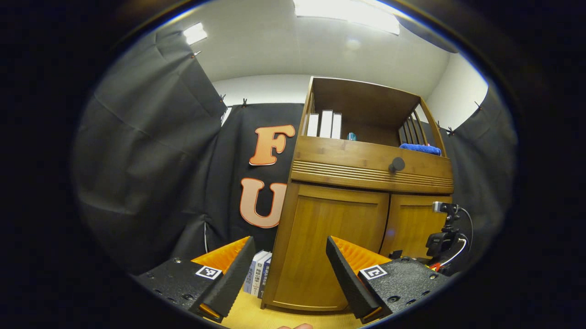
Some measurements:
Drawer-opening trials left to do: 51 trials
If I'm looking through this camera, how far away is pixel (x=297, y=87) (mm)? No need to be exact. Roughly 1616 millimeters
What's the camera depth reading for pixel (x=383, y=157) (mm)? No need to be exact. Roughly 338 millimeters
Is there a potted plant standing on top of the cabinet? No, there isn't.
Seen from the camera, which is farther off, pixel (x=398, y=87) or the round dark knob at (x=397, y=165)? Pixel (x=398, y=87)
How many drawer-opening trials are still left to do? There are 51 trials left to do.
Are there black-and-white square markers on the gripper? Yes, each side of the gripper carries a black-and-white square marker.
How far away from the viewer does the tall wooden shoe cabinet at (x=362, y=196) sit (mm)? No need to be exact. Roughly 316 millimeters
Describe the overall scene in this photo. A wooden cabinet with an open upper shelf, a drawer and doors stands in a space lined with black fabric. Large orange letters hang on the dark backdrop beside it, and a few white items and a blue item sit on the shelf. Two gripper jaws with orange inner parts and black-and-white markers reach in from the bottom.
